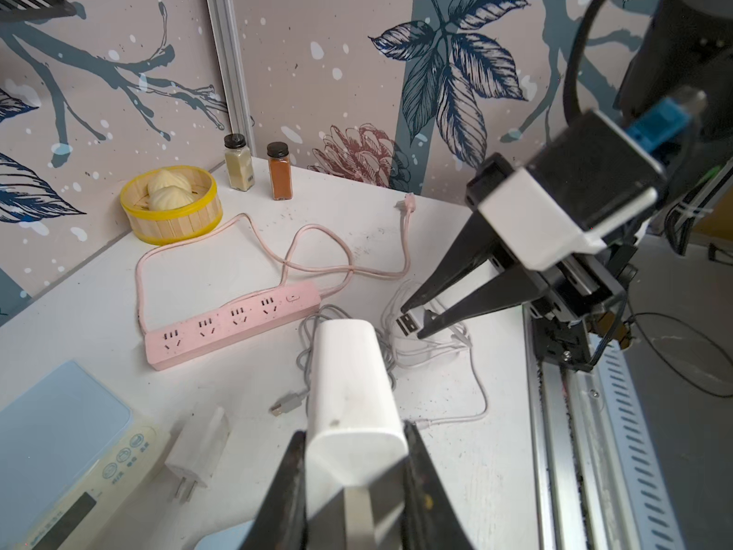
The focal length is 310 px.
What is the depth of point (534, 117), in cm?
63.2
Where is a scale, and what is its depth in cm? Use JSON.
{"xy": [40, 475], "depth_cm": 29.1}
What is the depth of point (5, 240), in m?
0.47
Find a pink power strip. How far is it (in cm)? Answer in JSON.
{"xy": [207, 332], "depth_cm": 40.9}
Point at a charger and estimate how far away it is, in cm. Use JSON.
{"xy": [198, 448], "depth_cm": 29.2}
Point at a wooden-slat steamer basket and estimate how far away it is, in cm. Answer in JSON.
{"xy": [170, 226], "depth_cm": 54.7}
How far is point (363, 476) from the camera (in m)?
0.08
